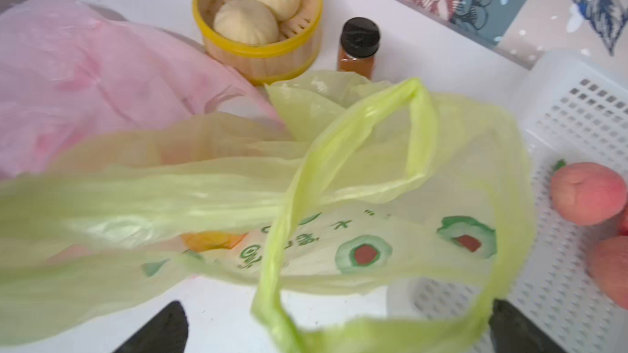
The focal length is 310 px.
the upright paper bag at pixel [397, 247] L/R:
Not in view
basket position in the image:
[605, 117]
